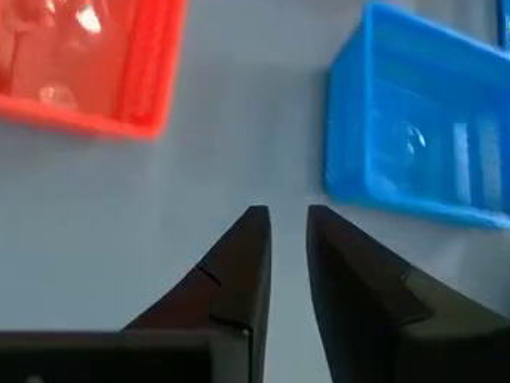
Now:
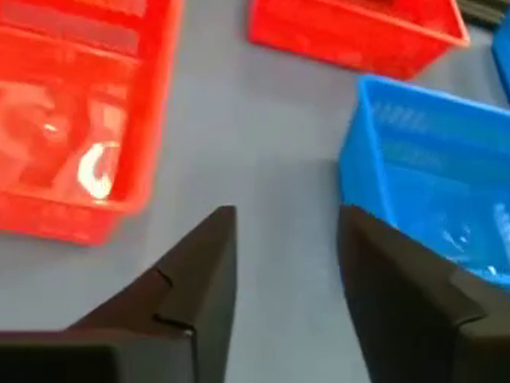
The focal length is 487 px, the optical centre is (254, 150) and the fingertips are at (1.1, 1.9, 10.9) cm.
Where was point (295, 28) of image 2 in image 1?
out of view
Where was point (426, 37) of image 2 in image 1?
out of view
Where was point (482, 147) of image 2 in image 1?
[460, 74]
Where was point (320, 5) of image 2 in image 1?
out of view
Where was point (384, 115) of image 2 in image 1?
[381, 37]
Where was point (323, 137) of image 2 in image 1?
[320, 43]
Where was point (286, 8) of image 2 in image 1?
out of view
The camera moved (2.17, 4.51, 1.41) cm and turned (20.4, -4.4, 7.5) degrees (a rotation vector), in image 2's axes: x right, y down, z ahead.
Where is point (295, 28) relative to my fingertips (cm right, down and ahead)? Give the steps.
In image 1: out of view, so can't triangulate
Estimated depth ≈ 31.8 cm
Right of the camera = (x − centre x) × depth / focal length = (295 − 254) × 31.8 / 487 = 2.7 cm
Down from the camera = (y − centre y) × depth / focal length = (28 − 150) × 31.8 / 487 = -8.0 cm
From the fingertips = (right, down, depth) − fingertips = (2.7, -8.0, 31.8) − (1.1, 1.9, 10.9) = (1.6, -9.9, 20.9) cm
Would closing now pinch that exact spot? no
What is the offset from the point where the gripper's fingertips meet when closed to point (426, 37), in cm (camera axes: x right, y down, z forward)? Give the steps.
In image 1: out of view, so can't triangulate
Estimated depth ≈ 31.0 cm
Right of the camera = (x − centre x) × depth / focal length = (426 − 254) × 31.0 / 487 = 10.9 cm
Down from the camera = (y − centre y) × depth / focal length = (37 − 150) × 31.0 / 487 = -7.2 cm
From the fingertips = (right, down, depth) − fingertips = (10.9, -7.2, 31.0) − (1.1, 1.9, 10.9) = (9.8, -9.1, 20.1) cm
Would closing now pinch that exact spot? no
